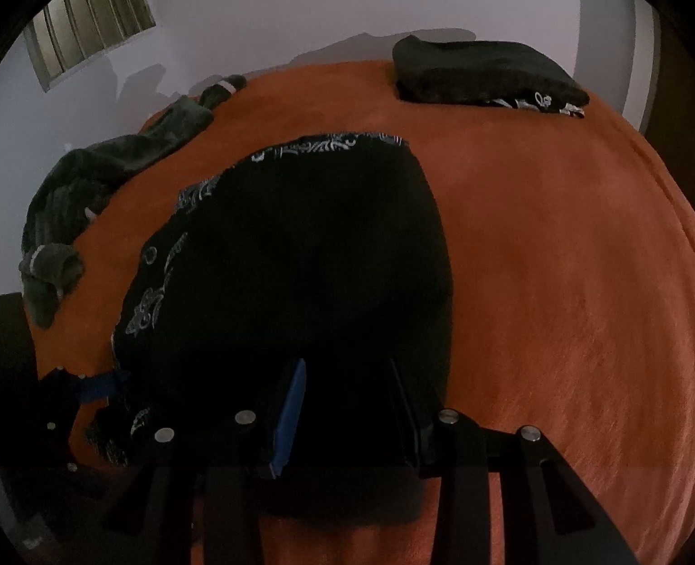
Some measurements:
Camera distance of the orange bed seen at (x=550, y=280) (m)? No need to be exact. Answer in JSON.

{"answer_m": 0.16}

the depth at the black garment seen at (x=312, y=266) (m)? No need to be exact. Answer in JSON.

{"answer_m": 0.19}

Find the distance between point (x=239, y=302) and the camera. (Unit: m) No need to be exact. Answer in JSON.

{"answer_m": 0.18}

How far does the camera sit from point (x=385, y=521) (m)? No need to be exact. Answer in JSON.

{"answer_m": 0.12}

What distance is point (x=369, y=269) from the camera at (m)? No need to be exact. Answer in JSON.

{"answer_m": 0.17}

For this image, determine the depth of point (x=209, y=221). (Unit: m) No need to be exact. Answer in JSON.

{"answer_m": 0.22}

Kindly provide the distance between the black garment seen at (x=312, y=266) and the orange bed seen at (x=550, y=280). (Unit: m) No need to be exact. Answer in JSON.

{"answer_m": 0.17}

